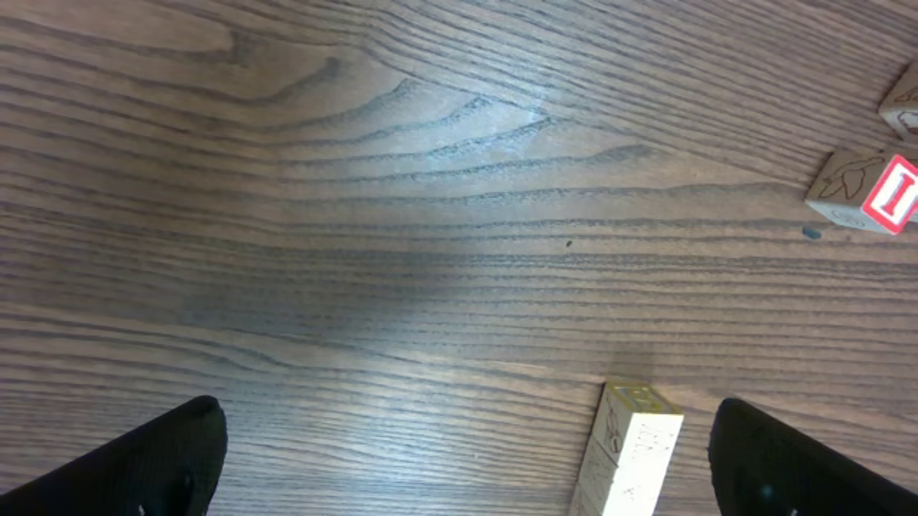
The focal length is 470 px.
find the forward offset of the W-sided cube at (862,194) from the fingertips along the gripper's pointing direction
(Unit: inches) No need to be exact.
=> 6in
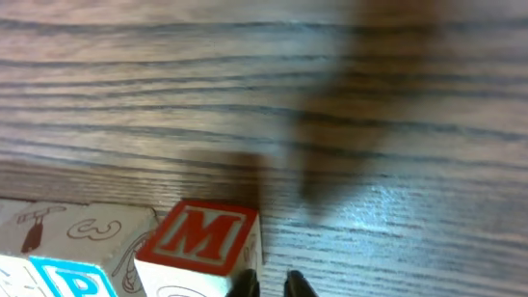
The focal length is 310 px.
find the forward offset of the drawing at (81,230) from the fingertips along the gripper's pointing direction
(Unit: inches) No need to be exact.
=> 1in
